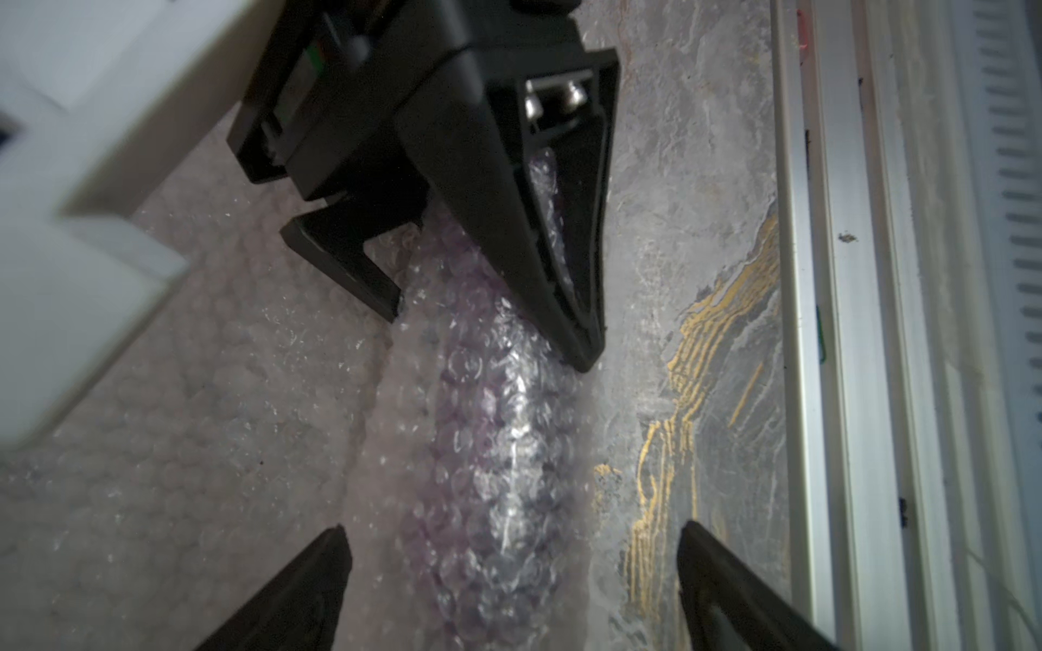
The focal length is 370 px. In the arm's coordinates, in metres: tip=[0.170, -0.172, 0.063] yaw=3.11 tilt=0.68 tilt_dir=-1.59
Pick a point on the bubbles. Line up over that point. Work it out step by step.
Bubbles: at (497, 478)
Going straight down, the gripper lands at: (511, 539)
Offset right in the picture ≈ -0.004 m
Offset up in the picture ≈ 0.015 m
Picture right, in the arm's axes = (cos(yaw), sin(yaw)) = (cos(3.11), sin(3.11)) = (-1.000, 0.032)
Picture up, in the arm's axes = (-sin(yaw), cos(yaw)) = (-0.032, -1.000)
Move = offset right × picture right + offset up × picture up = -0.004 × (-1.000, 0.032) + 0.015 × (-0.032, -1.000) = (0.004, -0.015) m
Goal = tip + move = (0.170, -0.172) + (0.004, -0.015) = (0.174, -0.187) m
Distance to move = √(0.004² + (-0.015)²) = 0.016 m
Lined up before moving (within 0.02 m)? 0.016 < 0.02, so yes
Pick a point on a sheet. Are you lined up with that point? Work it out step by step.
Sheet: at (196, 394)
Going straight down, the gripper lands at: (511, 539)
Offset right in the picture ≈ -0.132 m
Offset up in the picture ≈ 0.039 m
Picture right, in the arm's axes = (cos(yaw), sin(yaw)) = (cos(3.11), sin(3.11)) = (-1.000, 0.032)
Picture up, in the arm's axes = (-sin(yaw), cos(yaw)) = (-0.032, -1.000)
Move = offset right × picture right + offset up × picture up = -0.132 × (-1.000, 0.032) + 0.039 × (-0.032, -1.000) = (0.131, -0.043) m
Goal = tip + move = (0.170, -0.172) + (0.131, -0.043) = (0.301, -0.215) m
Distance to move = √(0.131² + (-0.043)²) = 0.138 m
Lined up (within 0.02 m)? 0.138 ≥ 0.02, so no
